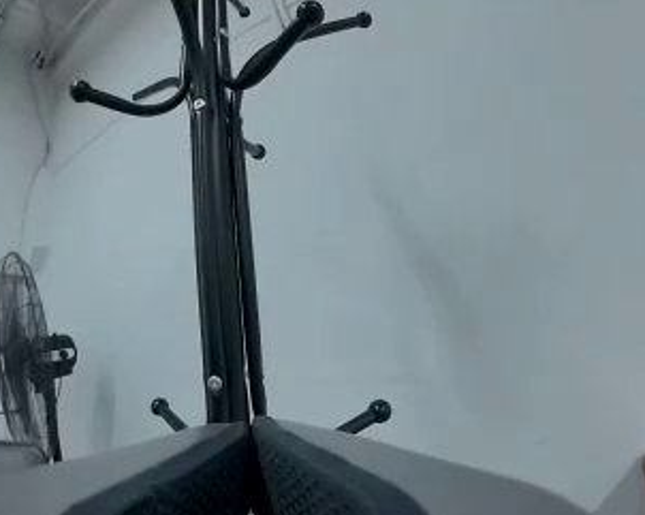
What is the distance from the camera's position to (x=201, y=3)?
0.31 metres

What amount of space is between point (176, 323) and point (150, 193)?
1.803ft

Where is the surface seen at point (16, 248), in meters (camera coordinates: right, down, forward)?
(-1.852, -0.058, 1.436)

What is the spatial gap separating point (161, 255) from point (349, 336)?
29.69 inches

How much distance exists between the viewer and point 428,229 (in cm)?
76.6

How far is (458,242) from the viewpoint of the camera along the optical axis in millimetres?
738

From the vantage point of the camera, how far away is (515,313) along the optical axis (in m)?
0.68

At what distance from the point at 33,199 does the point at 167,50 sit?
4.355ft

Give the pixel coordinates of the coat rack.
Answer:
(210,135)

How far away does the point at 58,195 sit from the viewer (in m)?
1.49

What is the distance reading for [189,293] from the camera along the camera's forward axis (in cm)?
102.0

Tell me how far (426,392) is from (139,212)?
1189 mm

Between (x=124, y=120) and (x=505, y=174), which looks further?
(x=124, y=120)

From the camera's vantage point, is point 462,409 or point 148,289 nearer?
point 462,409

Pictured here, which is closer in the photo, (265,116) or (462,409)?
(462,409)

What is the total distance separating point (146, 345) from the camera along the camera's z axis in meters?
1.07

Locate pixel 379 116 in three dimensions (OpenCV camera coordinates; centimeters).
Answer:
(16.1, -37.6, 84.9)

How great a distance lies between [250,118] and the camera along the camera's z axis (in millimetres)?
996
